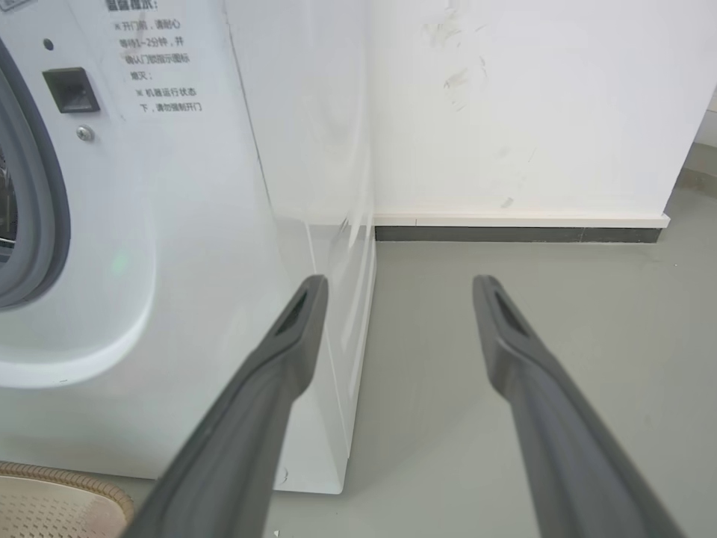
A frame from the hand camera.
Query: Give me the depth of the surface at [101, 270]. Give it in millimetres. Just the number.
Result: 287
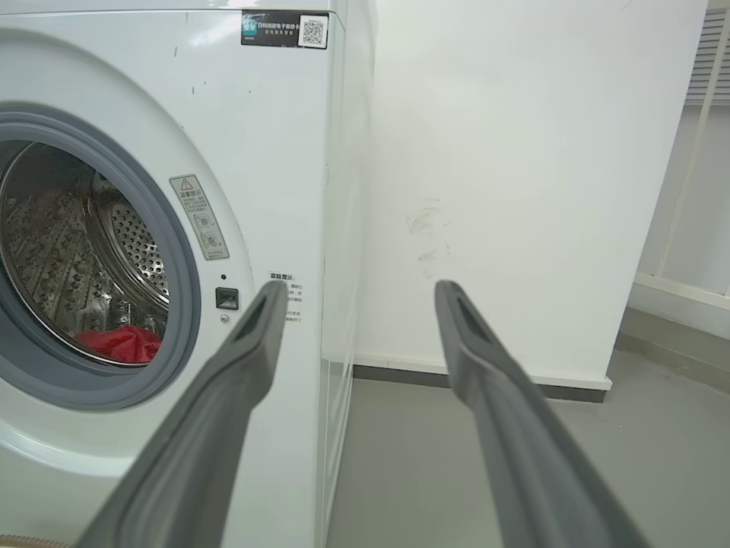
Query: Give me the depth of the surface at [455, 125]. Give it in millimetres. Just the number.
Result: 863
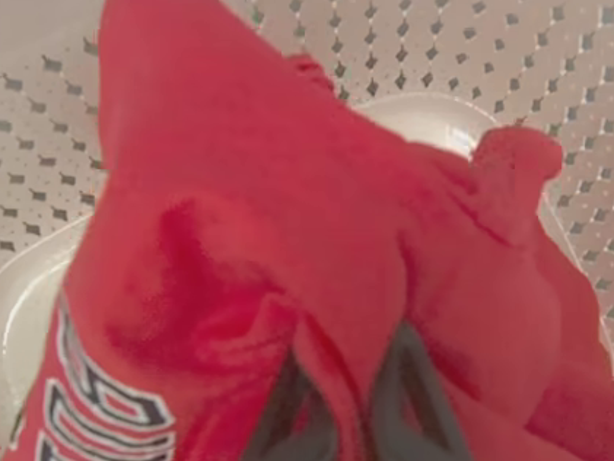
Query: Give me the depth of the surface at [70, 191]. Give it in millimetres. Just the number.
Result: 261
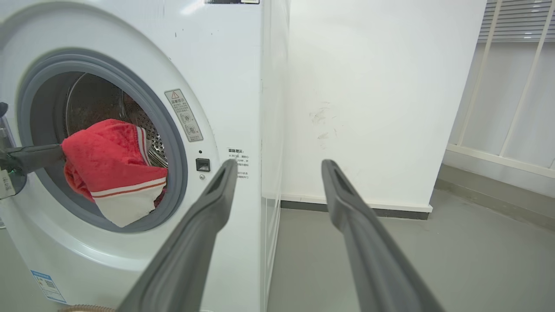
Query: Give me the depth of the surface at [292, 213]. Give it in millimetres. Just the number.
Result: 1026
